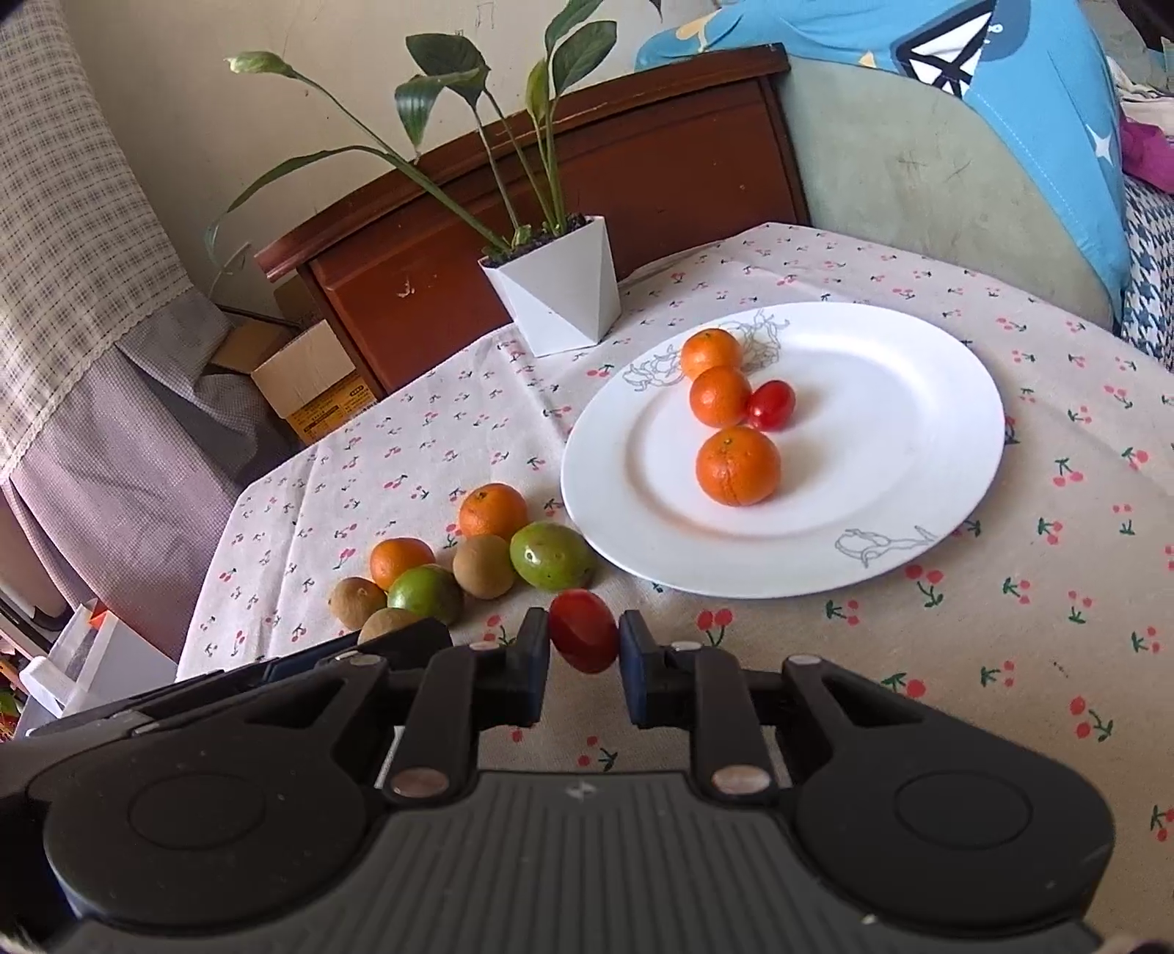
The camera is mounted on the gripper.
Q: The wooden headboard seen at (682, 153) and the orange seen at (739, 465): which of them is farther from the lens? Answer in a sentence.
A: Between the orange seen at (739, 465) and the wooden headboard seen at (682, 153), the one that lies farther from the camera is the wooden headboard.
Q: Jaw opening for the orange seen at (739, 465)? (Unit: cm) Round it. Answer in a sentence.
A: The span of the orange seen at (739, 465) from edge to edge is 3 centimetres.
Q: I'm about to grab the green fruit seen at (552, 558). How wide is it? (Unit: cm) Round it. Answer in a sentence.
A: To grasp the green fruit seen at (552, 558), the gripper must open about 3 centimetres.
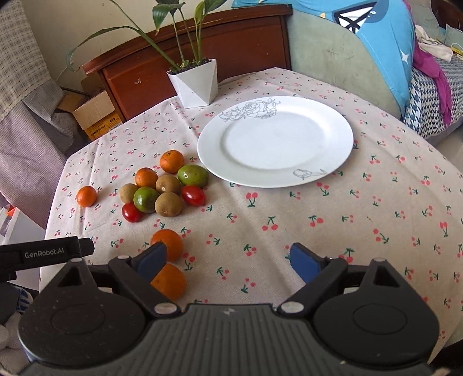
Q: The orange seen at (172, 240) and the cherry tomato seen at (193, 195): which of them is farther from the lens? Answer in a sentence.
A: Between the cherry tomato seen at (193, 195) and the orange seen at (172, 240), the one that lies farther from the camera is the cherry tomato.
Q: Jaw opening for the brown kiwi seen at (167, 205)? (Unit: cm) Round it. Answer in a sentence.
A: The span of the brown kiwi seen at (167, 205) from edge to edge is 3 centimetres.
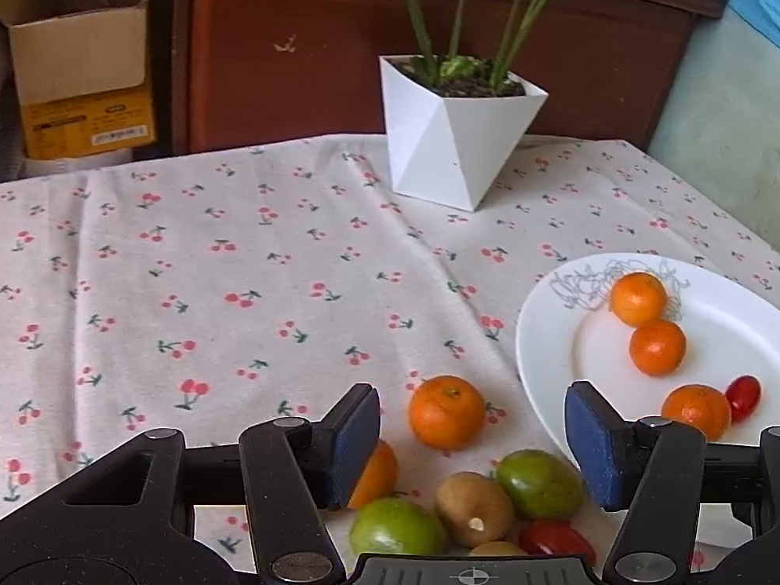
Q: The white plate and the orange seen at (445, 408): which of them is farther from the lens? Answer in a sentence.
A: Between the orange seen at (445, 408) and the white plate, the one that lies farther from the camera is the white plate.
